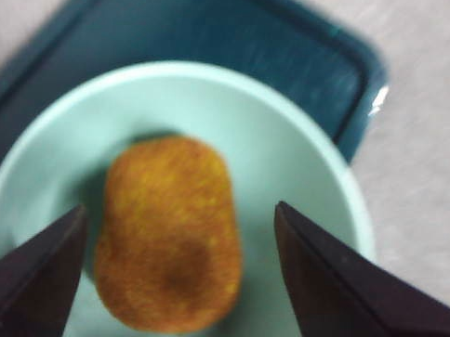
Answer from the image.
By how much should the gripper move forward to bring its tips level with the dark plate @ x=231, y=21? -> 13.1 centimeters from the fingertips.
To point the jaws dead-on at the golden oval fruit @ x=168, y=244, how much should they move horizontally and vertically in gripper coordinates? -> Shift 0.6 centimeters left and 2.2 centimeters down.
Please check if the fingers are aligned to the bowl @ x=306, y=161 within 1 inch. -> no
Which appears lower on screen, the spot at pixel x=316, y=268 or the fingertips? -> The spot at pixel x=316, y=268 is lower in the photo.
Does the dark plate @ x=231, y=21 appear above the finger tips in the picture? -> Yes.
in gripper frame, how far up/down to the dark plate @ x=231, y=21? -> It's 3.8 centimeters up.
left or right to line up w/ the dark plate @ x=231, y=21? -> The answer is right.
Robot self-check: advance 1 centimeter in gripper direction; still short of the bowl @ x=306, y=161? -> yes
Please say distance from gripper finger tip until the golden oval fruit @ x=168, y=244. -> 2.7 centimeters in a straight line.
